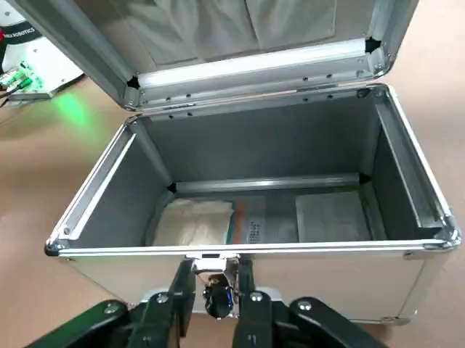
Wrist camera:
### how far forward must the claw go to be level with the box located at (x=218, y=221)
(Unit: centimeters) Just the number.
15.5

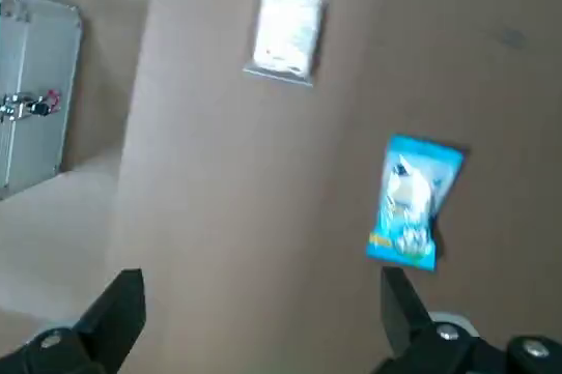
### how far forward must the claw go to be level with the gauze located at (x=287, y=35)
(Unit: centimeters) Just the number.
37.9

